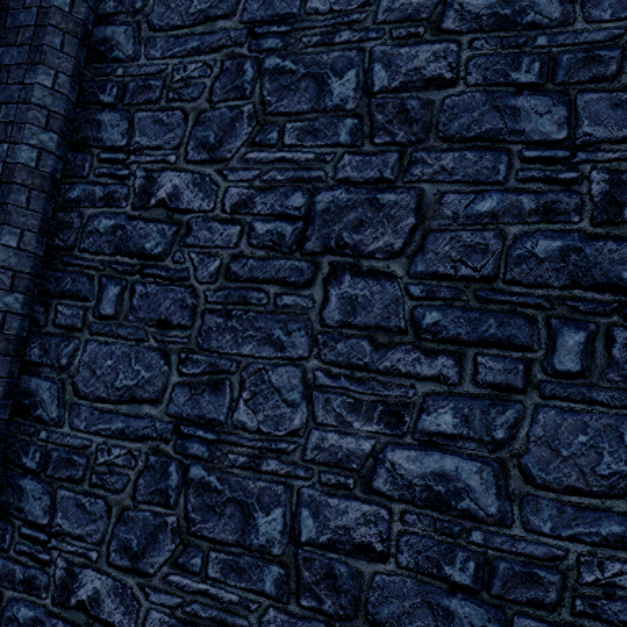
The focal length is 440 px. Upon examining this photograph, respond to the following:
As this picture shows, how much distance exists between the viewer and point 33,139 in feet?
12.6

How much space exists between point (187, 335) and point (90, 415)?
43.4 inches

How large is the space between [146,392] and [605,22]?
4.26 m

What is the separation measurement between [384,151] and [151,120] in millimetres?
2112

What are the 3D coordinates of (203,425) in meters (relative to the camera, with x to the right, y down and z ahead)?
(-0.87, 0.88, 3.29)

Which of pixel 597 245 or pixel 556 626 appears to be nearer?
pixel 556 626

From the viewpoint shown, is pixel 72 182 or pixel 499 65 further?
pixel 72 182

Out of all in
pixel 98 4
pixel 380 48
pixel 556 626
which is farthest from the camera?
pixel 98 4

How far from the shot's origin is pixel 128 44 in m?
4.21

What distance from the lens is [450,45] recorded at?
355 centimetres

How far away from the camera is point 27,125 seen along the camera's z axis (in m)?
3.84

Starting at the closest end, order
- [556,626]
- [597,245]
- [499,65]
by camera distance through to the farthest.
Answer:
1. [556,626]
2. [597,245]
3. [499,65]

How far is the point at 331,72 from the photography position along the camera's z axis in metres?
3.71

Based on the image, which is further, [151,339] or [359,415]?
[151,339]

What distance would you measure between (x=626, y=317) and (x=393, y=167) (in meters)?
1.84

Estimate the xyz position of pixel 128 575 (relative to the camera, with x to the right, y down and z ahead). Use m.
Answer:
(-1.46, 2.07, 3.14)

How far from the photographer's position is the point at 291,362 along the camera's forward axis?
10.7ft

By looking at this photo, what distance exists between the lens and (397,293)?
3.22m

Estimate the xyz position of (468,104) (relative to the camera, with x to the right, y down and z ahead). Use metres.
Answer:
(1.10, -1.50, 3.43)

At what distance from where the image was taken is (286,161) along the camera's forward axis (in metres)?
3.63

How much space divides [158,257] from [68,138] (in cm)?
159

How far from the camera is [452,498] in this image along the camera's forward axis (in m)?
2.86

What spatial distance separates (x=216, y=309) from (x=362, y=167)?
1567 mm
